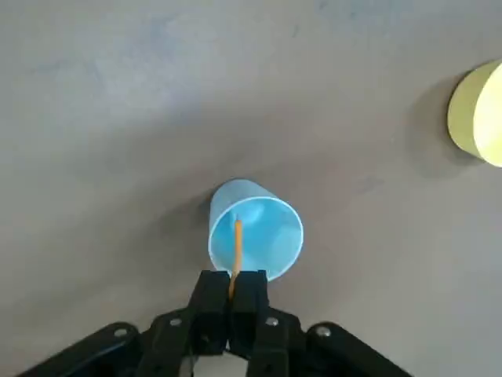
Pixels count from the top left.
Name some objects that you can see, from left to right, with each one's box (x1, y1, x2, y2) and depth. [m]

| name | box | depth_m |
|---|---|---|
| blue cup | [208, 179, 304, 281] | 0.288 |
| yellow cup | [448, 60, 502, 167] | 0.299 |

